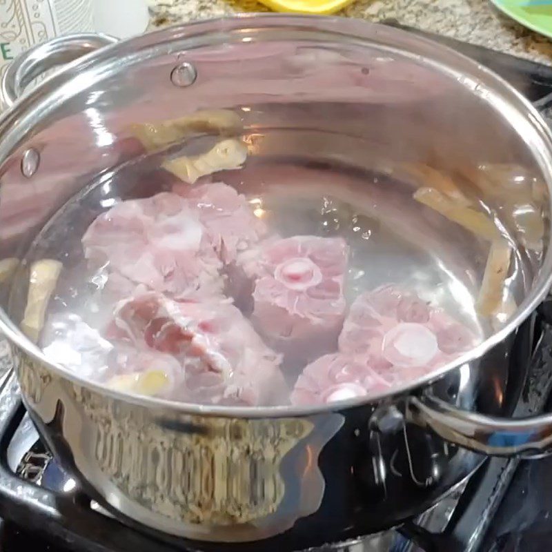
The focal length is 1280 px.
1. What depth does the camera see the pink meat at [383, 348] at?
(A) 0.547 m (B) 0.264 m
A
